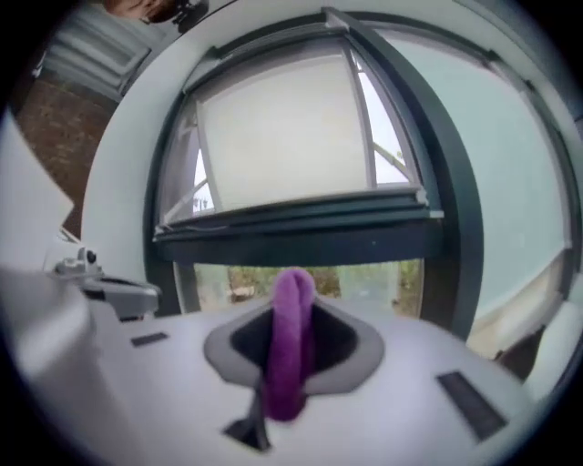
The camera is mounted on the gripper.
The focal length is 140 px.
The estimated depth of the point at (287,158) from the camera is 546 mm.
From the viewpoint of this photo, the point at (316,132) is 480 mm away.
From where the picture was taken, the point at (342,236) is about 234 mm away.
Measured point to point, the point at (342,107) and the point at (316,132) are 149 mm apart.
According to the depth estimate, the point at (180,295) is 473 mm from the camera.
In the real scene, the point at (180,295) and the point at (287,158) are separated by 761 mm, point to point.
